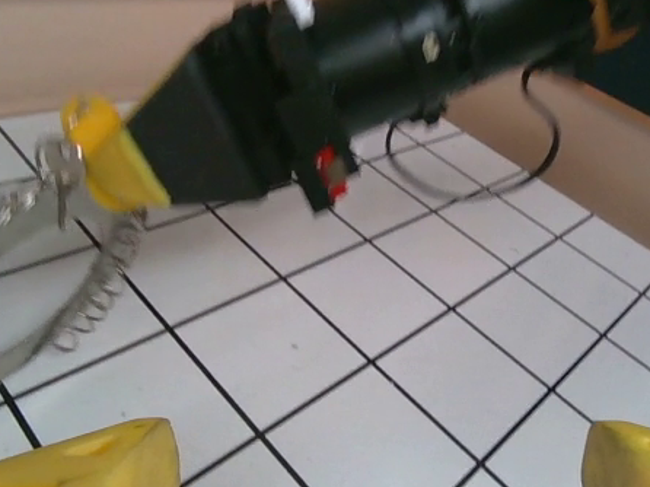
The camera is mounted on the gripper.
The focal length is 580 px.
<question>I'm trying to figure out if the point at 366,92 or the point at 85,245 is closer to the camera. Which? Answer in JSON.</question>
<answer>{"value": "point at 366,92"}</answer>
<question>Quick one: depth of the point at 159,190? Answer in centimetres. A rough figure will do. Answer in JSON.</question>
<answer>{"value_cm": 22}</answer>
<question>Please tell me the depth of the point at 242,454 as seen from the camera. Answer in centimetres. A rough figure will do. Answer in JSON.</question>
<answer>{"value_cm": 34}</answer>
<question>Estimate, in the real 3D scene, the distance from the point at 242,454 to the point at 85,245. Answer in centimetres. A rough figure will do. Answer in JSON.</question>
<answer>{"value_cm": 21}</answer>
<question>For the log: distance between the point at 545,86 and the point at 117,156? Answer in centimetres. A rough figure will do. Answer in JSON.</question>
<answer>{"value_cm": 65}</answer>
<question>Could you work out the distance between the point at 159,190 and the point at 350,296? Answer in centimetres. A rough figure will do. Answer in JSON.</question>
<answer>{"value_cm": 26}</answer>
